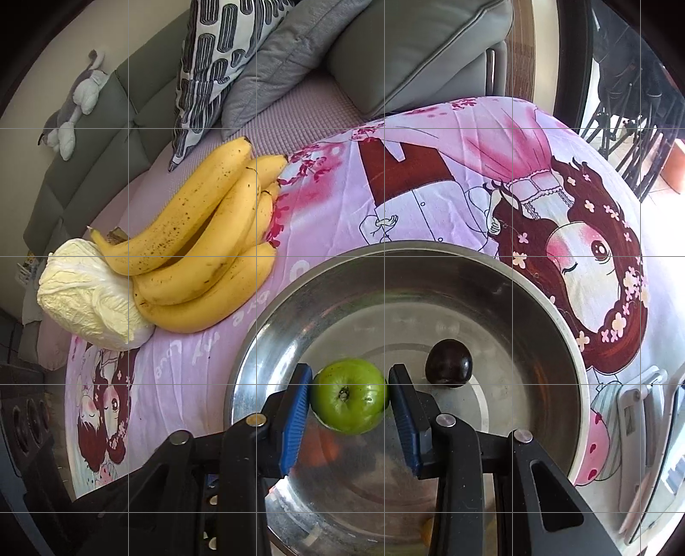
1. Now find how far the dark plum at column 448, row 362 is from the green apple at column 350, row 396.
2.7 inches
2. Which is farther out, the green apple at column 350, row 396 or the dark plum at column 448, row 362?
the dark plum
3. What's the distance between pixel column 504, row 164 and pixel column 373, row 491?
11.8 inches
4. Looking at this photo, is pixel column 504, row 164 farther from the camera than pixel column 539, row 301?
yep
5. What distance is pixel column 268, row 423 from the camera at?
3.1 inches
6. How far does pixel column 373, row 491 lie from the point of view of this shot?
5.7 inches
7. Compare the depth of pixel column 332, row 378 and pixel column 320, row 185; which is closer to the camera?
pixel column 332, row 378
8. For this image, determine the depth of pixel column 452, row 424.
3.0 inches
